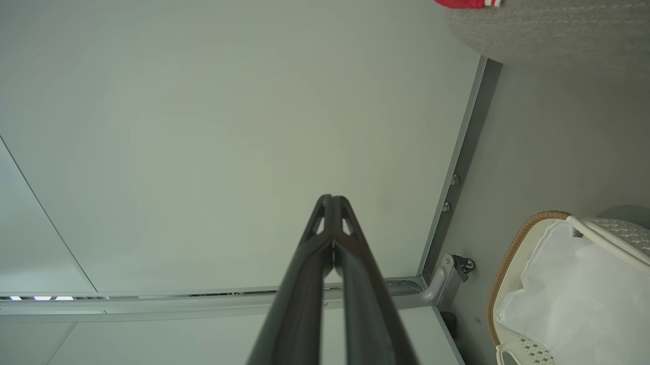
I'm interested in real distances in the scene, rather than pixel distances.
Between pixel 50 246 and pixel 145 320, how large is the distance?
35.9 cm

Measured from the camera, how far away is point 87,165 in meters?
0.60

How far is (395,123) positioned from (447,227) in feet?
1.48

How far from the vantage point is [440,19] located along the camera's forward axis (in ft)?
1.74

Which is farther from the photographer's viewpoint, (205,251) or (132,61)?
(205,251)

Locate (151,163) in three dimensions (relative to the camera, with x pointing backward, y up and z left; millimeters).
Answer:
(-622, 46, 441)

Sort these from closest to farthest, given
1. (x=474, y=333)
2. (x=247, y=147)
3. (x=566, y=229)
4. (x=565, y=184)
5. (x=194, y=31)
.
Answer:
(x=566, y=229), (x=565, y=184), (x=194, y=31), (x=247, y=147), (x=474, y=333)

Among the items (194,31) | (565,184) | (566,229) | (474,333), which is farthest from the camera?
(474,333)

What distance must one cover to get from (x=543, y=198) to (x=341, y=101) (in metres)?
0.48

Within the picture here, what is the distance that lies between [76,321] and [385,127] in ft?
3.50

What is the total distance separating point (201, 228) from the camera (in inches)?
28.86

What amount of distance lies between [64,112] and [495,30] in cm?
82.0

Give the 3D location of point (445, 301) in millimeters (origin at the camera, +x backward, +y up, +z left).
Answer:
(-869, -424, -426)

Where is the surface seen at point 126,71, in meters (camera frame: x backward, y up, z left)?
(-0.522, 0.242, 0.431)

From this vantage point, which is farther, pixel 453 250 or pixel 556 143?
pixel 453 250

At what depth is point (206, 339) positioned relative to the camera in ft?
2.27

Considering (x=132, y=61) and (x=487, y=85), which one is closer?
(x=132, y=61)

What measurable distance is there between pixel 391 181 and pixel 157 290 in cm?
87.0

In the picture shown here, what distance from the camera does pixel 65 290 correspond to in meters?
0.78

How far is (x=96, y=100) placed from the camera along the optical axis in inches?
21.23

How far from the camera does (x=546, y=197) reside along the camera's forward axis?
0.49m

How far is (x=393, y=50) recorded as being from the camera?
55.6 cm

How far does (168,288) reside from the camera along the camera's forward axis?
84.2cm
